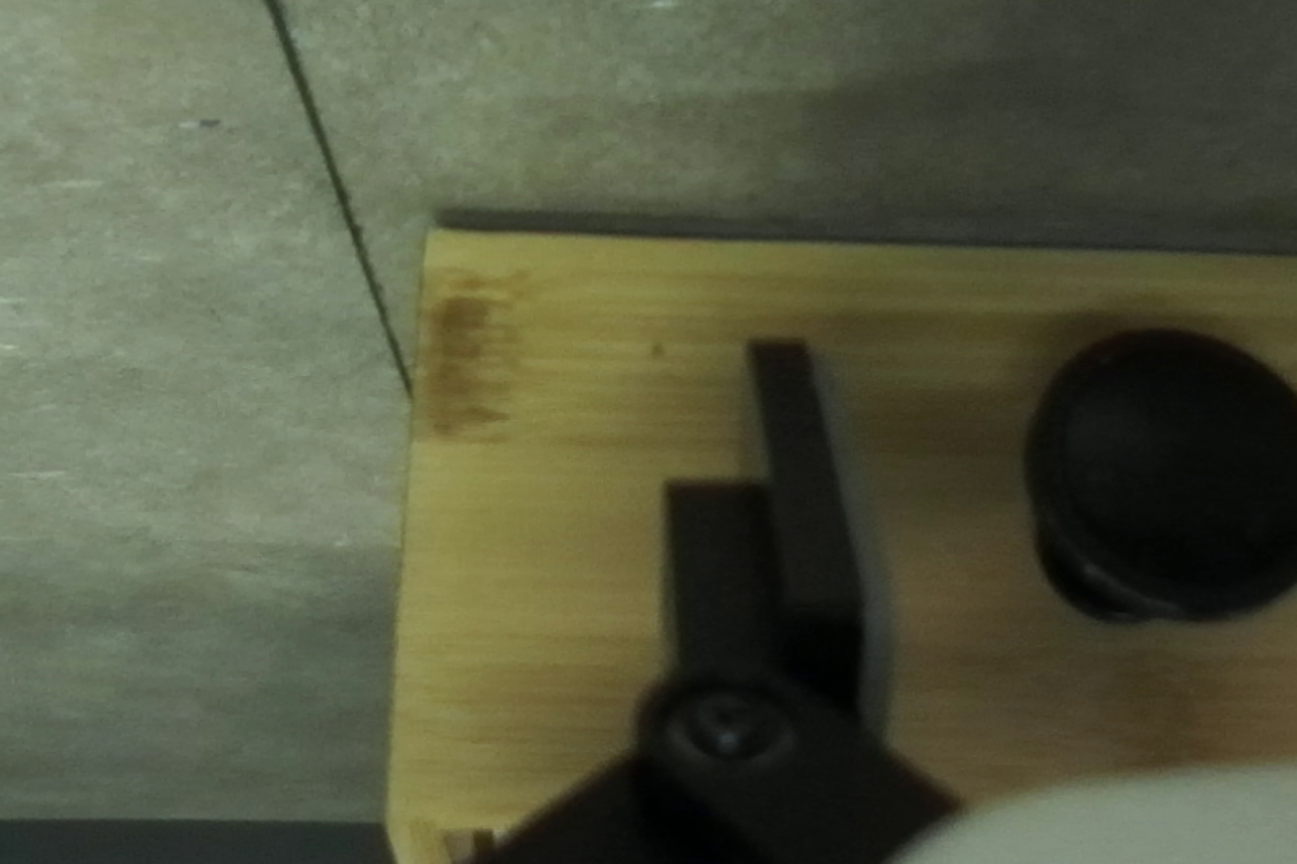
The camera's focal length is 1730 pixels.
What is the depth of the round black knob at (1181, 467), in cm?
19.9
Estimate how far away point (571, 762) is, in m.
0.19
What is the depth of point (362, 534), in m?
0.32
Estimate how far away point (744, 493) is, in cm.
13.5
